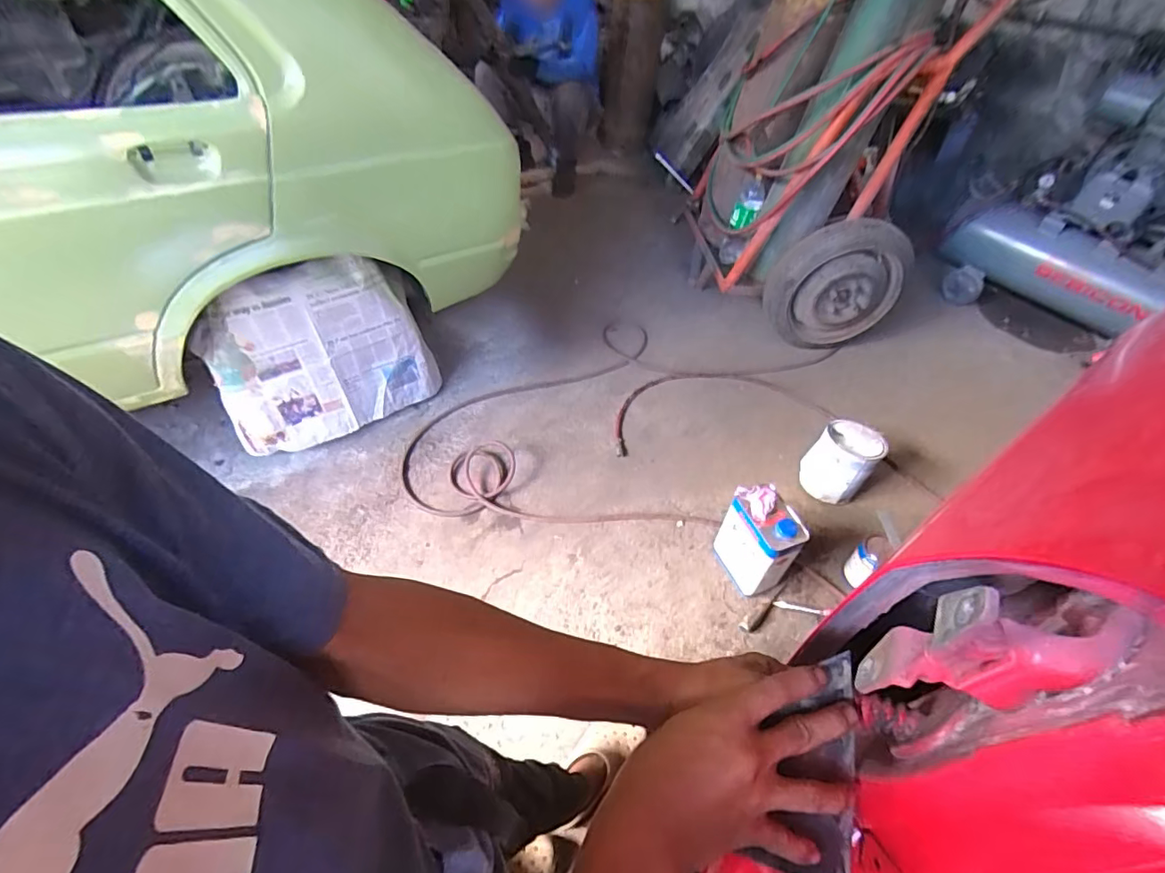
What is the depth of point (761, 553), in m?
1.262
